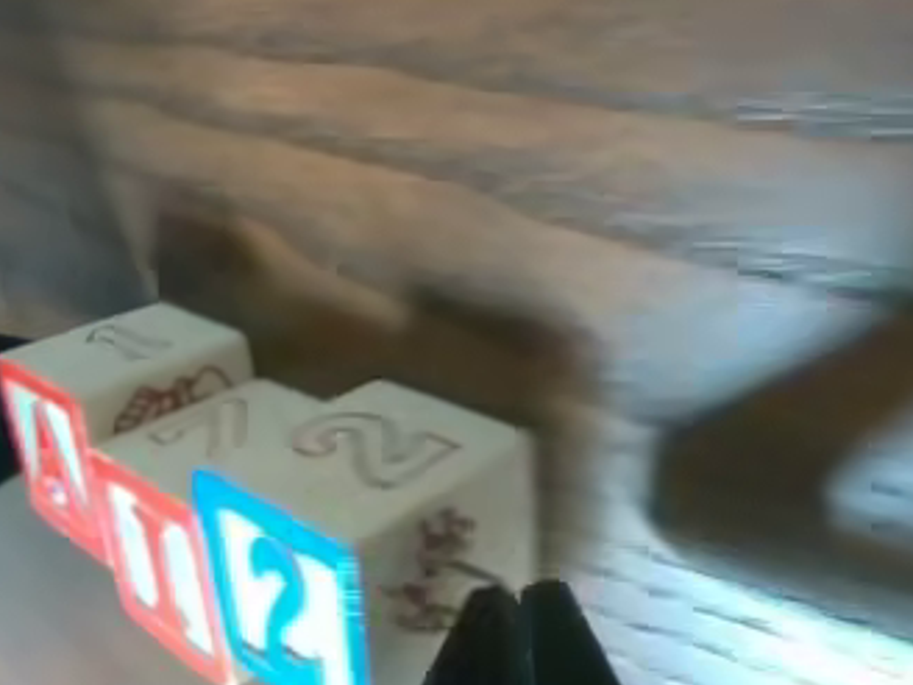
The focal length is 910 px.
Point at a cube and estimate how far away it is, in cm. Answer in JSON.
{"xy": [146, 363], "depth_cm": 13.6}
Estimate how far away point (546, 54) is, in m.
0.092
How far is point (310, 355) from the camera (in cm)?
13.7
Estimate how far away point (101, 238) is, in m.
0.173
